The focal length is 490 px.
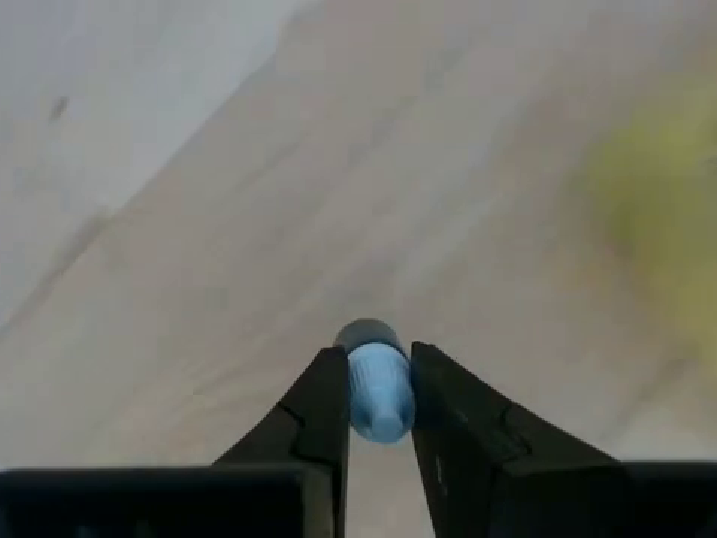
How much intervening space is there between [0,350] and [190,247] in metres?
0.07

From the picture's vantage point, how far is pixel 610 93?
19.0 centimetres

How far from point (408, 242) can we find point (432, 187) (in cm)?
2.2

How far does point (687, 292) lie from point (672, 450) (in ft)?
0.21

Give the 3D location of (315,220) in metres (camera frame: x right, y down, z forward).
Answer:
(-0.015, -0.017, 0.171)

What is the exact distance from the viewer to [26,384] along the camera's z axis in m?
0.15

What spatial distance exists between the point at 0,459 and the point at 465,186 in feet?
0.62

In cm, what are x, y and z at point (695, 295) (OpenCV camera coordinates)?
(13.3, 1.0, 19.8)

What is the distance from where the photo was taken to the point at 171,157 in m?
0.16

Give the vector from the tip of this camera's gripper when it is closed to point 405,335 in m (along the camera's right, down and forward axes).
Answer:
(0.014, 0.004, 0.068)

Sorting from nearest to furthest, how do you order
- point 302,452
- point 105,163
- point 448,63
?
1. point 302,452
2. point 105,163
3. point 448,63

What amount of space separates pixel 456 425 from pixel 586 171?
0.15 m

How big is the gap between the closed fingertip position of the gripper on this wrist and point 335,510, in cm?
4.7

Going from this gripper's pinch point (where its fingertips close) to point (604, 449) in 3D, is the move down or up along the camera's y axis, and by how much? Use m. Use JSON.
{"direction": "down", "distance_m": 0.050}

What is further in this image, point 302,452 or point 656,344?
point 656,344

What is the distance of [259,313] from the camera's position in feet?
0.55

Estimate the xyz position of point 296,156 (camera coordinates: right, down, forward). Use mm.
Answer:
(-22, -40, 169)

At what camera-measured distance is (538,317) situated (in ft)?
0.61

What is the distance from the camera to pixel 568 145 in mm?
188

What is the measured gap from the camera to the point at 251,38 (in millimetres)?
165

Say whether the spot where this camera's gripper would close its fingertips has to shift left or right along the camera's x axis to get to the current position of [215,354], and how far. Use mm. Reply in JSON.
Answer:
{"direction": "left", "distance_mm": 53}

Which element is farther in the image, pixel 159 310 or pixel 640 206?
pixel 640 206

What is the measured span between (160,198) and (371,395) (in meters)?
0.10

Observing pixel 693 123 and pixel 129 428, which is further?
pixel 693 123

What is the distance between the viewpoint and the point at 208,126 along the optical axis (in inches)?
6.43

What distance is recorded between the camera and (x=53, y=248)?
0.15 metres

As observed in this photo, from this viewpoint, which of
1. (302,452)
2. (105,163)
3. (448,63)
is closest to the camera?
(302,452)
